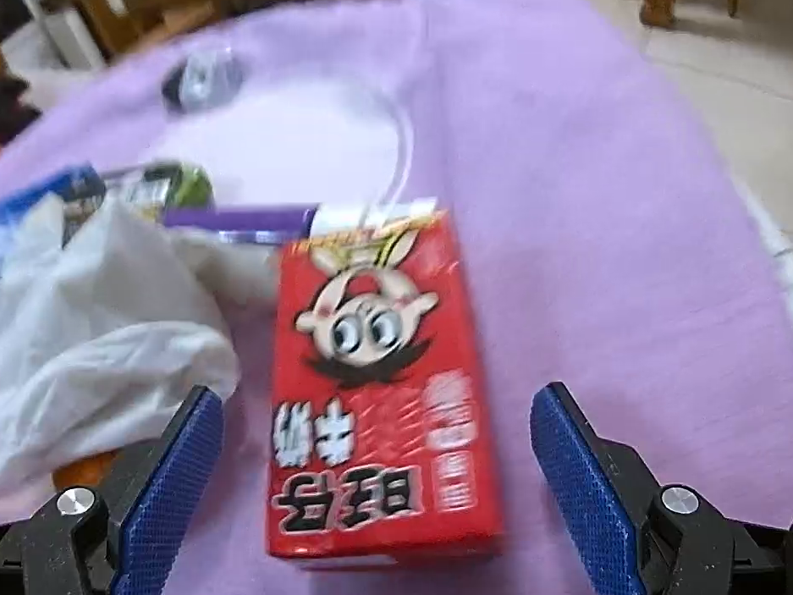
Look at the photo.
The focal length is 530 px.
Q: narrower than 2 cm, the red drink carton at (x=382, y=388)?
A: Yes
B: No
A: B
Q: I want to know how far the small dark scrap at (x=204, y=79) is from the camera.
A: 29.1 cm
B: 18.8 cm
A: A
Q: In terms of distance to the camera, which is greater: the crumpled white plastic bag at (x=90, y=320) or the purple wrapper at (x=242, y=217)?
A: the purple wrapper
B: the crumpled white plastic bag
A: A
